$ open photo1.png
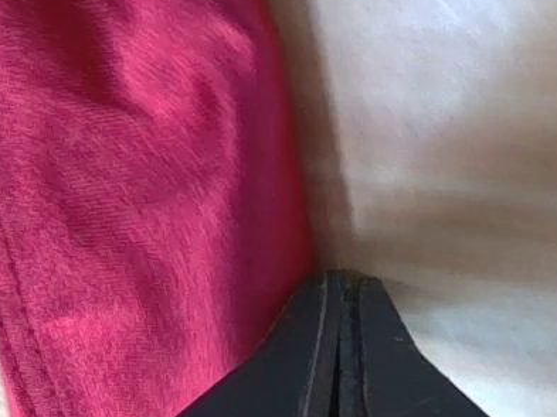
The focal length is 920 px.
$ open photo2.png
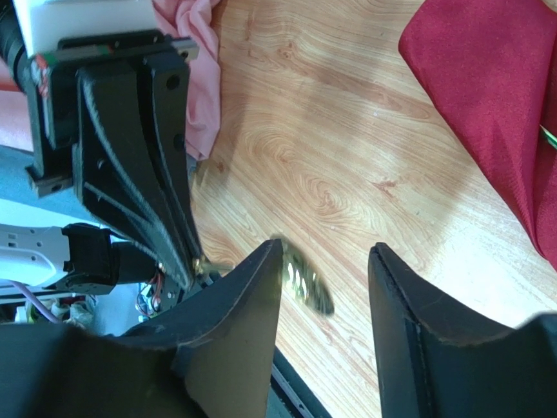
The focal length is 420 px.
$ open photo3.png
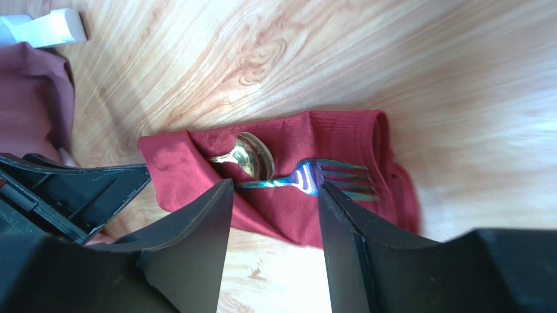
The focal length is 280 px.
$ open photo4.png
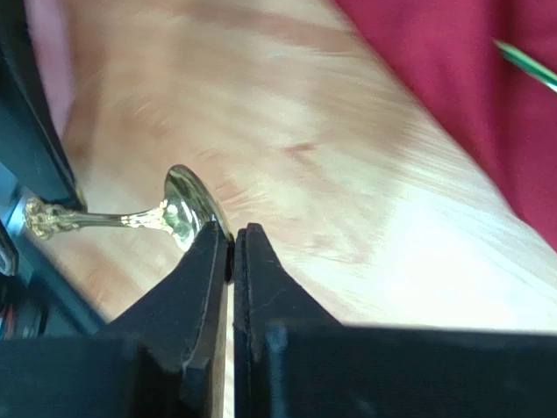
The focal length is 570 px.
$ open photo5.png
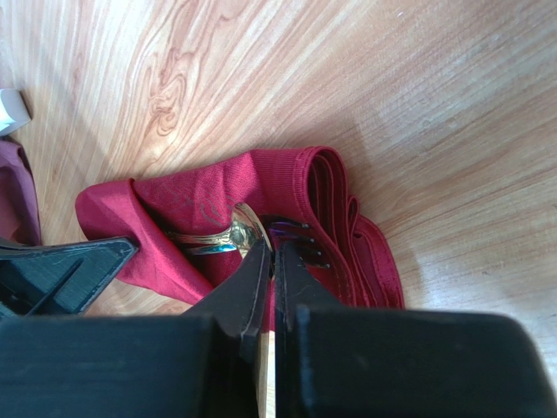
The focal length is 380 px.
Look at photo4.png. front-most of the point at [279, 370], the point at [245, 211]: point at [279, 370]
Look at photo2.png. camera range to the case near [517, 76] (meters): 0.216
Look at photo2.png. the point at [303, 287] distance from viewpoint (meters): 0.170
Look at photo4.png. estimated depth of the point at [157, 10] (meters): 0.413
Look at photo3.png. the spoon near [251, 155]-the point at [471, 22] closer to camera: point at [471, 22]
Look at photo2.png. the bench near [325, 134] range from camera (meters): 0.379
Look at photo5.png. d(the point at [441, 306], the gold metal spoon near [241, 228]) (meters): 0.088
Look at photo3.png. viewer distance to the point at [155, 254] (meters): 0.061
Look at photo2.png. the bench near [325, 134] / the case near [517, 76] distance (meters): 0.186
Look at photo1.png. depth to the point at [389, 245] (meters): 0.144
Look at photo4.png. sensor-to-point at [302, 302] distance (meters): 0.094
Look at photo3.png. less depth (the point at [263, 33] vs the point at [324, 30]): point at [324, 30]
